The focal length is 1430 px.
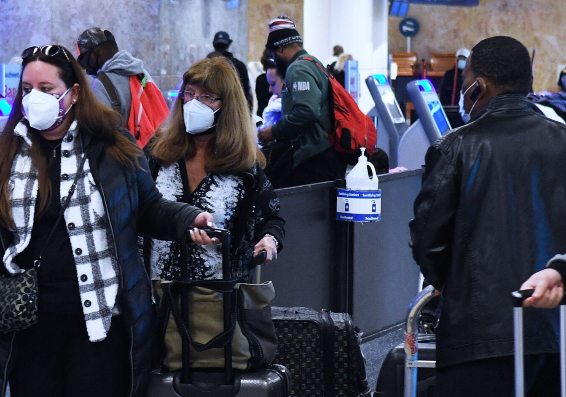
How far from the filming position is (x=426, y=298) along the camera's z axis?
164 inches

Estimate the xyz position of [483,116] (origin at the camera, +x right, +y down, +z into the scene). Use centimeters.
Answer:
(54, -22, 393)

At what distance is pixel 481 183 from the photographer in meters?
3.84

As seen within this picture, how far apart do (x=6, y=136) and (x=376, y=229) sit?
15.4ft

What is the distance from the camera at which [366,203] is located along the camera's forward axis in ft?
26.3

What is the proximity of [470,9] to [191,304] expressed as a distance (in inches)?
1047

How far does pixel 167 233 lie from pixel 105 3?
43.5 ft

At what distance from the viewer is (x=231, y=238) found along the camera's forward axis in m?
4.74

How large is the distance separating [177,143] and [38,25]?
13.3m

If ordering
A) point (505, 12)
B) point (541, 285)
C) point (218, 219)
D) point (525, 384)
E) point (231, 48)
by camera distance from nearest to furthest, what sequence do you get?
point (541, 285), point (525, 384), point (218, 219), point (231, 48), point (505, 12)

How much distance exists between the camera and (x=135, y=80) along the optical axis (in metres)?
7.77

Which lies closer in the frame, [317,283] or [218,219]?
[218,219]

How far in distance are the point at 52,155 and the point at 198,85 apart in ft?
2.20

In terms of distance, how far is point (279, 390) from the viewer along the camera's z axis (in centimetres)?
423

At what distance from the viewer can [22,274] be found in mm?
4084

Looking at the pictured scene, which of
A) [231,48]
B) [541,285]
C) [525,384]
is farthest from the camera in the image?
[231,48]

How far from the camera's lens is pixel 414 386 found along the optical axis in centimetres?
425

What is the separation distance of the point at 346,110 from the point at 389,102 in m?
5.50

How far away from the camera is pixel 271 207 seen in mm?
4829

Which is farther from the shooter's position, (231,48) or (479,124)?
(231,48)

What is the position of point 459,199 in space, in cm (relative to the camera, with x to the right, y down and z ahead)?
(47, 0, 387)

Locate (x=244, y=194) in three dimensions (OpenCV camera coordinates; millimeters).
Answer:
(-127, -12, 4732)

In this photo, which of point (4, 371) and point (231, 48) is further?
point (231, 48)
